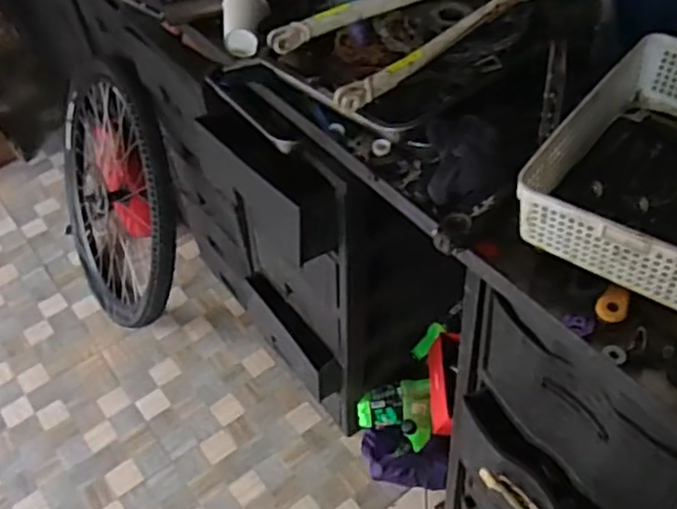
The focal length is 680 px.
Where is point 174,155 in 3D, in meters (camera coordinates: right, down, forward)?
(-0.373, -0.224, 1.599)

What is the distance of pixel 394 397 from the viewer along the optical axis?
1.45 metres

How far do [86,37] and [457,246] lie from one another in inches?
55.78

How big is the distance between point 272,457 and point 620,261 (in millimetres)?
1096

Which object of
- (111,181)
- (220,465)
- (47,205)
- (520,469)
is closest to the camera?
(520,469)

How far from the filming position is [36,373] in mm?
1757

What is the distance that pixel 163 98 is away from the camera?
1462 millimetres

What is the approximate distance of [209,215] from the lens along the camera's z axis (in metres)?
1.66

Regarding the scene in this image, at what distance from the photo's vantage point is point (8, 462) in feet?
5.25

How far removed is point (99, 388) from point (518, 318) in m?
1.27

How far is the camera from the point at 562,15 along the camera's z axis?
899 mm

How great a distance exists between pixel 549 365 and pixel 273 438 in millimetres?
957

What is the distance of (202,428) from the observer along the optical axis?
1.61m

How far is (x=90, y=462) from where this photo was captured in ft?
5.18

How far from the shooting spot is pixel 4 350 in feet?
5.94

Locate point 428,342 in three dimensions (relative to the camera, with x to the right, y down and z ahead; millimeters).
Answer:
(201, 197, 1508)

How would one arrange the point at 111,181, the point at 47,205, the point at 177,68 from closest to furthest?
1. the point at 177,68
2. the point at 111,181
3. the point at 47,205

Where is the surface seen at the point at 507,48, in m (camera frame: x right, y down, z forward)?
(0.207, -0.251, 0.839)

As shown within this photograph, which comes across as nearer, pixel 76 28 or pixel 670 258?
pixel 670 258

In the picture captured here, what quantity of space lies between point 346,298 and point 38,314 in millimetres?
1058

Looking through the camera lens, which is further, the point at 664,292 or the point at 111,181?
the point at 111,181

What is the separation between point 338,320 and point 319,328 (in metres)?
0.13

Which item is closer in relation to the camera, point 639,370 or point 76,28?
point 639,370
